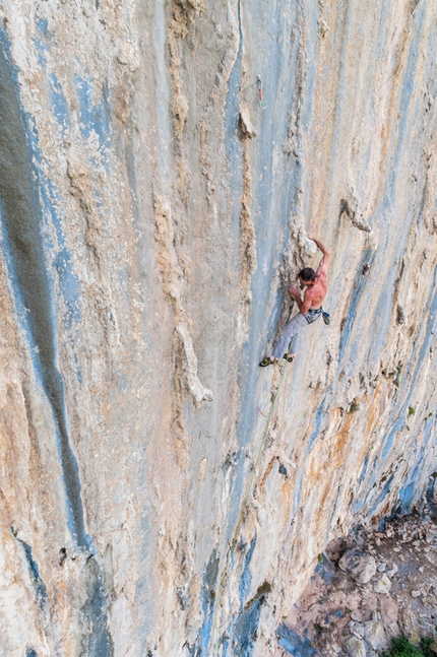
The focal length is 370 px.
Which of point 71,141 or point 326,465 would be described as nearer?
point 71,141

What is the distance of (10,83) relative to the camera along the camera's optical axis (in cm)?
193

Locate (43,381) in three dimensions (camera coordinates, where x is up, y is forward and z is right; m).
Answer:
(-0.36, 2.54, -1.19)

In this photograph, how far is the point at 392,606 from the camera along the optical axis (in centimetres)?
930

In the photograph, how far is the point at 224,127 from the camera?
9.62ft

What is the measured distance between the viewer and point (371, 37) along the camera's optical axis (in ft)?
12.4

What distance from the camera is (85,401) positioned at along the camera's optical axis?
278cm

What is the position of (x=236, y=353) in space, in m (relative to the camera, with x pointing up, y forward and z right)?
(-0.27, 3.97, 0.19)

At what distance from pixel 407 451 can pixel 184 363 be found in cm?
991

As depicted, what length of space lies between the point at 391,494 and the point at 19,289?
490 inches

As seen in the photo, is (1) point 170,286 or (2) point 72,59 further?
(1) point 170,286

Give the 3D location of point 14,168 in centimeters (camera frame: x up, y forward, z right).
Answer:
(89, 207, -113)

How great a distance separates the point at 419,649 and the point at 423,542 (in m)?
3.26

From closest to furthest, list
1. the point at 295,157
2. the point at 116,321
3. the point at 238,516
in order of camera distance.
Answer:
the point at 116,321, the point at 295,157, the point at 238,516

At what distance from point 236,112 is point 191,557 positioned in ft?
15.5

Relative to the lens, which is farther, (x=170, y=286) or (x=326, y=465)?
(x=326, y=465)

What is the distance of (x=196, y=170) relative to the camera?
9.64 ft

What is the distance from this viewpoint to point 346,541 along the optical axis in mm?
10781

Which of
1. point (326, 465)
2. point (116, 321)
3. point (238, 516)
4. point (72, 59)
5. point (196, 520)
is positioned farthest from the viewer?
point (326, 465)

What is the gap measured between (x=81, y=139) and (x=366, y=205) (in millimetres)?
3799

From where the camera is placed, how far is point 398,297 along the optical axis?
21.7ft

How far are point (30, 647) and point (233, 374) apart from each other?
278cm

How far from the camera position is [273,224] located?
366cm
